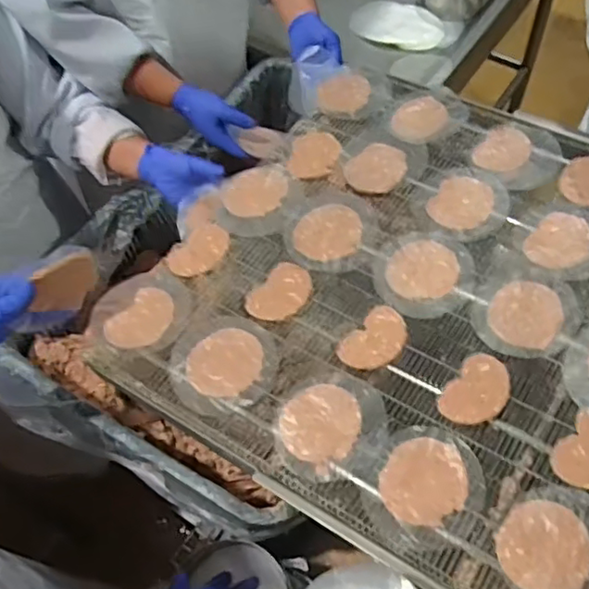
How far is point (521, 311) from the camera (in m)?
0.70
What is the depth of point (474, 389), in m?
0.66
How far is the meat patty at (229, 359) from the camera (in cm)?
70.1
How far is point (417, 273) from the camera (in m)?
0.75
